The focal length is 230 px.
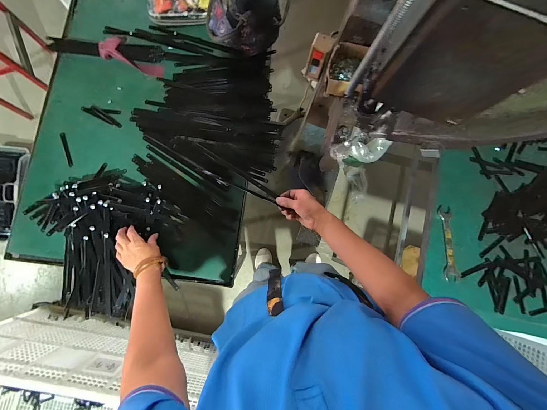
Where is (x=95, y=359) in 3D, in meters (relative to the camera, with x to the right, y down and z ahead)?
(-0.717, 0.620, 0.943)

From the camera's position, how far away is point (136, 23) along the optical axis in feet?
2.440

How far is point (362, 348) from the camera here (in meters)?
0.275

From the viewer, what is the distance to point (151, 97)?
0.727m

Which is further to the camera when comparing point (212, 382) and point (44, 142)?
point (44, 142)

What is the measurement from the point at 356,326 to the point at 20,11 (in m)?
2.597

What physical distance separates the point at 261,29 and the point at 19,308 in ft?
6.472

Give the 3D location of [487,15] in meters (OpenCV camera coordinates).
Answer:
(0.135, -0.119, 0.148)

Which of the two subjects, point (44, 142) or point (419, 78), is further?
point (44, 142)

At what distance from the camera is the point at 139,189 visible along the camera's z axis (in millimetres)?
683

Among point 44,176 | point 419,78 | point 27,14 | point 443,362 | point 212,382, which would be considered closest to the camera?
point 419,78

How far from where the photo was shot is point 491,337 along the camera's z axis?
286 millimetres

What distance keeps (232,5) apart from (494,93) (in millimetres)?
712

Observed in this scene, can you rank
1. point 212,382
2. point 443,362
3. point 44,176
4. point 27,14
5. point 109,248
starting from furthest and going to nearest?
point 27,14 → point 44,176 → point 109,248 → point 212,382 → point 443,362

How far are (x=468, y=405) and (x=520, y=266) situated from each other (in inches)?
27.62

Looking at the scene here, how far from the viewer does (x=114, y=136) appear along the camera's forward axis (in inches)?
27.86

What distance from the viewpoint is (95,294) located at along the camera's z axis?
63.1 centimetres

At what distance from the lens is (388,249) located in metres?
1.483

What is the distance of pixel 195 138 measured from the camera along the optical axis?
70.2 cm

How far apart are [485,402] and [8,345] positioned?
1523 mm

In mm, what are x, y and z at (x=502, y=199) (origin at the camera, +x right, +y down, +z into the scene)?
(668, -15, 684)

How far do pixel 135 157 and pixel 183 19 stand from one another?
1.490 feet

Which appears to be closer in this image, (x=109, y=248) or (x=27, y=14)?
(x=109, y=248)
